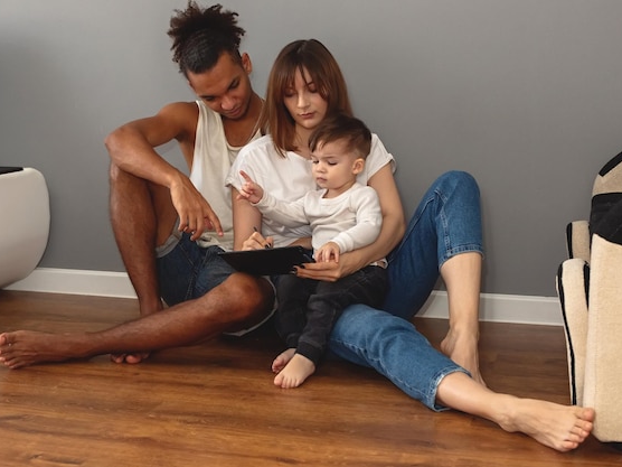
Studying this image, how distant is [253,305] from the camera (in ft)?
7.60

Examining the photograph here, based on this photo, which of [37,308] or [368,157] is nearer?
[368,157]

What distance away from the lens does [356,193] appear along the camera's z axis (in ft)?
7.72

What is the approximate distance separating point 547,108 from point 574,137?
12cm

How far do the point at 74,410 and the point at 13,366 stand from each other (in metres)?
0.37

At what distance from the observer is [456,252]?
225 cm

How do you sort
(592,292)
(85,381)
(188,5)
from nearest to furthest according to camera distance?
(592,292)
(85,381)
(188,5)

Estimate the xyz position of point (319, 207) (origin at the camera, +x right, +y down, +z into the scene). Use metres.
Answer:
(0.02, -0.06, 2.38)

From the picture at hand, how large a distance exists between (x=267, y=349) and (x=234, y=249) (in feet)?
1.06

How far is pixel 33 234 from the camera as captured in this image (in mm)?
3076

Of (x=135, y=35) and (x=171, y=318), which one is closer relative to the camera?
(x=171, y=318)

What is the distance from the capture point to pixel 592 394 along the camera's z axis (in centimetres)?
180

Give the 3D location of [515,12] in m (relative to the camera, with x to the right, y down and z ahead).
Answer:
(0.60, -0.64, 2.76)

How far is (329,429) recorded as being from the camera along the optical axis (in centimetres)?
195

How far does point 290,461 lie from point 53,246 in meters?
1.80

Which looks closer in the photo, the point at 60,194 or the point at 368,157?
the point at 368,157

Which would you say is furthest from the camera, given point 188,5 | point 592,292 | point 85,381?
point 188,5

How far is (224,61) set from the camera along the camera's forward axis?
2.46m

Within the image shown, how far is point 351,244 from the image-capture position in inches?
89.2

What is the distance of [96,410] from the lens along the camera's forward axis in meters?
2.06

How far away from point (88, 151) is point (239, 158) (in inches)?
36.0

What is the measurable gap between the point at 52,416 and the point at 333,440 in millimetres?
619

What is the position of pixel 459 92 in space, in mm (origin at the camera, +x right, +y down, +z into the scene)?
(446, -424, 2843)
